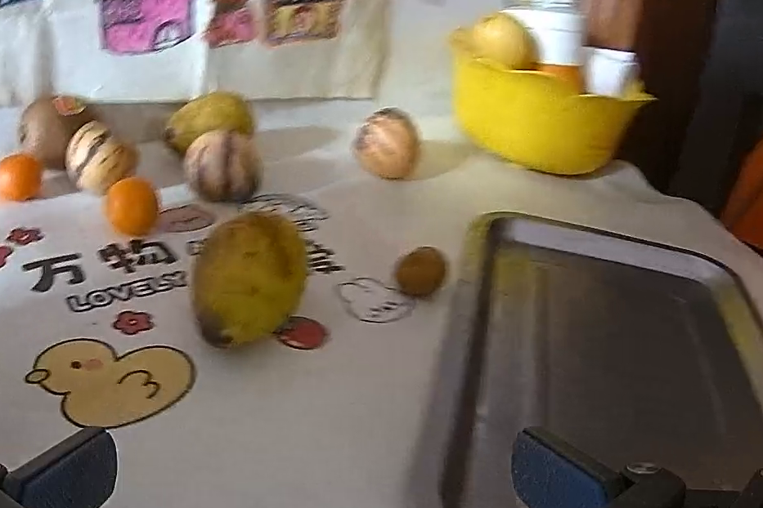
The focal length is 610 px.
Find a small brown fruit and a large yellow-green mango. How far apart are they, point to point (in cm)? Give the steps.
Small brown fruit: at (421, 270), depth ≈ 32.7 cm
Large yellow-green mango: at (248, 276), depth ≈ 25.7 cm
Offset across the image ≈ 8.6 cm
Depth offset = 32.7 - 25.7 = 7.0 cm
Distance = sqrt(offset across the image^2 + depth offset^2) = sqrt(8.6^2 + 7.0^2) = 11.1 cm
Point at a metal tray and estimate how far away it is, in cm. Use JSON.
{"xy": [616, 358], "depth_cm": 30.3}
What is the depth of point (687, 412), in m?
0.265
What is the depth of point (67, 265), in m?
0.314
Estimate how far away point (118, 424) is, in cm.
22.6
